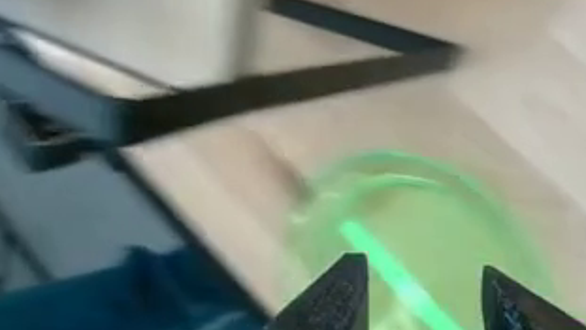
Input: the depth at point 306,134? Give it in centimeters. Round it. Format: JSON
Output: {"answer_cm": 34}
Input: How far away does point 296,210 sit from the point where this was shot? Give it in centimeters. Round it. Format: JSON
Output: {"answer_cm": 35}
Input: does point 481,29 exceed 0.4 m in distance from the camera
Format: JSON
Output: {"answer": false}
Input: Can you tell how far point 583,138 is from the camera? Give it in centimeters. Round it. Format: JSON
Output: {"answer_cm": 24}
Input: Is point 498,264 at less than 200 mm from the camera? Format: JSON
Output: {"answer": false}
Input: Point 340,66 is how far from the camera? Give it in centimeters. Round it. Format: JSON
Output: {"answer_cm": 19}
